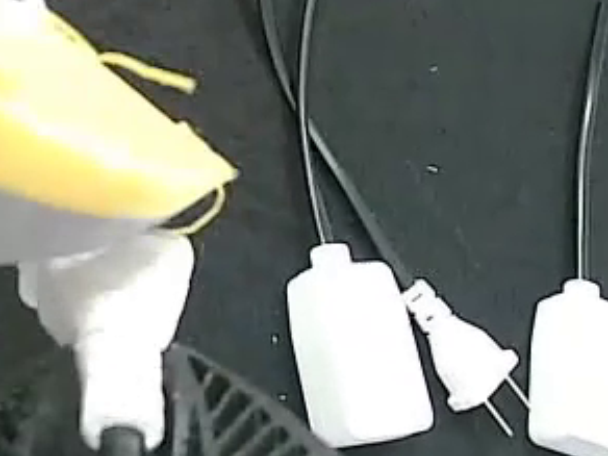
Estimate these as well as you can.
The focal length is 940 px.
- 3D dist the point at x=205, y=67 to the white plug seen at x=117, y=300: 16.6 cm
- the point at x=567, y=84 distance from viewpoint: 36.5 cm
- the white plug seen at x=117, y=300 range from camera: 12.8 cm
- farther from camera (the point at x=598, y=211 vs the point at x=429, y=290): The point at x=598, y=211
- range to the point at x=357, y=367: 25.5 cm
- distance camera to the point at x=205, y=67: 28.4 cm
